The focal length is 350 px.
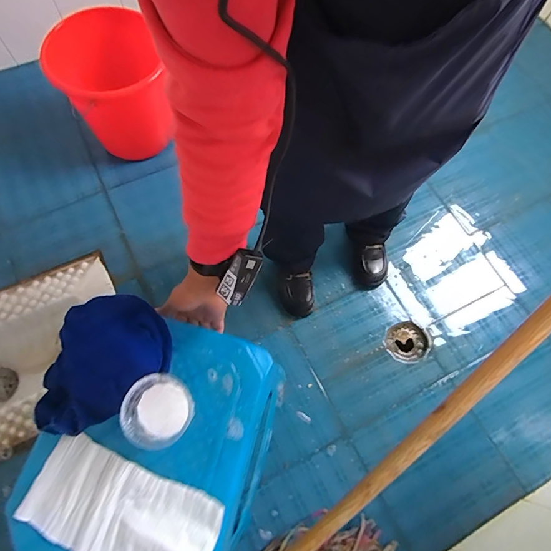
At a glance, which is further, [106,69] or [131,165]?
[131,165]

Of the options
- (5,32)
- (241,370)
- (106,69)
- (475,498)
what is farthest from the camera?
(5,32)

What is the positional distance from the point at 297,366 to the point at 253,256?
554mm

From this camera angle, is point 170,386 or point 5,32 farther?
point 5,32

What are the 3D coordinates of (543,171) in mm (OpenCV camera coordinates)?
(847, -327, 1153)

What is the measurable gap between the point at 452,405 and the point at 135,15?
1140mm

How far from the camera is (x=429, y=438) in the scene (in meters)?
0.455

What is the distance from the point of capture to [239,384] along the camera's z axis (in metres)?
0.446

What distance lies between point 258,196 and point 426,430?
365 mm

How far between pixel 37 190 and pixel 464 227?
1.283 metres

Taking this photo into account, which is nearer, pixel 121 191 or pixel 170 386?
pixel 170 386

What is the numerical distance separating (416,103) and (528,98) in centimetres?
105.2

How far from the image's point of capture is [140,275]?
95.6cm

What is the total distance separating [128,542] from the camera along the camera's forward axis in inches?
14.44

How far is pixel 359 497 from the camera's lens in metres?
0.503

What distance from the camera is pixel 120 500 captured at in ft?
1.278

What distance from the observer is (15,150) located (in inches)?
41.79

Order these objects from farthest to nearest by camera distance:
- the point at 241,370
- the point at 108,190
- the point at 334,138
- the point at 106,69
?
the point at 108,190
the point at 106,69
the point at 334,138
the point at 241,370

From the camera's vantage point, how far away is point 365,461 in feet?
2.685

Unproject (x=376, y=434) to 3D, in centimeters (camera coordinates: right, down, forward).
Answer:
(24.1, 38.1, 84.7)

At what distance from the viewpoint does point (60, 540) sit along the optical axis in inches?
14.56

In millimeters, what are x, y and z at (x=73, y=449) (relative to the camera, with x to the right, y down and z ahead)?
(-238, 204, 404)

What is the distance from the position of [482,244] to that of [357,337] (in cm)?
48.9
